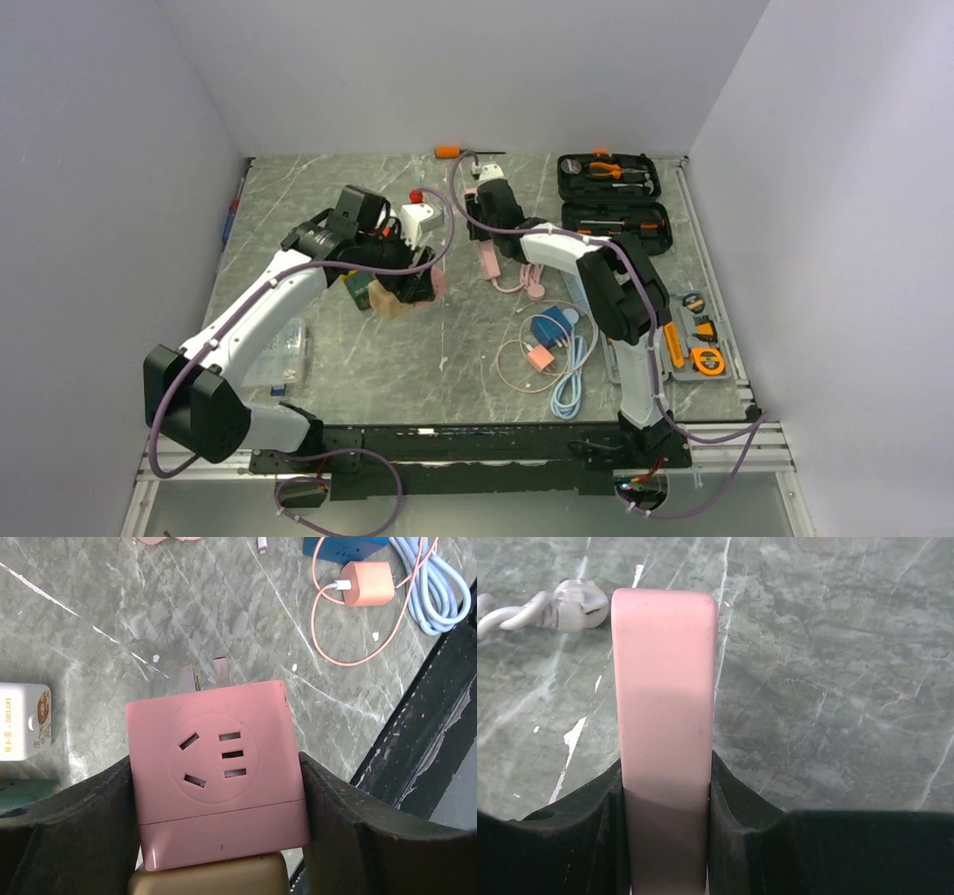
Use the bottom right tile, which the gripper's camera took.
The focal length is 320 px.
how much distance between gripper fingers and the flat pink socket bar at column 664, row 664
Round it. 0.07 metres
